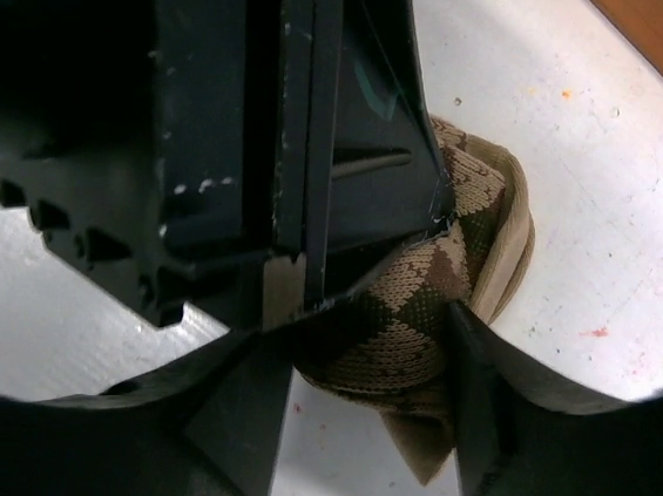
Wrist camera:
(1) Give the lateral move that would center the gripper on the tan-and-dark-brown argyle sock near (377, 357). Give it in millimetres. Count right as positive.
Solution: 4
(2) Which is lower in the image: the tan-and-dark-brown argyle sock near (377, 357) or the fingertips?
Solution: the tan-and-dark-brown argyle sock near (377, 357)
